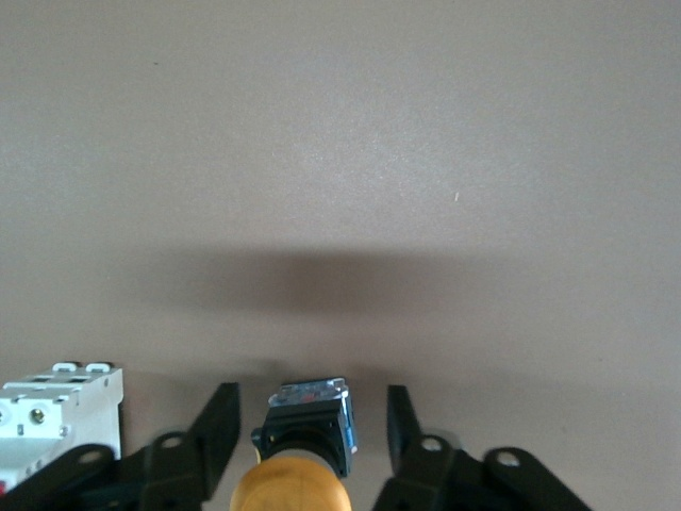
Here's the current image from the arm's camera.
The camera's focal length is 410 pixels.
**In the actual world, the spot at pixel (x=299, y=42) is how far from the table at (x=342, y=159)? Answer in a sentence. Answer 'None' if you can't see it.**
As the crow flies, the spot at pixel (x=299, y=42) to the table at (x=342, y=159) is 57mm.

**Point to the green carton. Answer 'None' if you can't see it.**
None

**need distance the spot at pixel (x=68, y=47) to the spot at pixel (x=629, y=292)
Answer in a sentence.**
The spot at pixel (x=68, y=47) and the spot at pixel (x=629, y=292) are 288mm apart.

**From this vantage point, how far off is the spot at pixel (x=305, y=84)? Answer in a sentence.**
Seen from the camera, the spot at pixel (x=305, y=84) lies at a depth of 190mm.

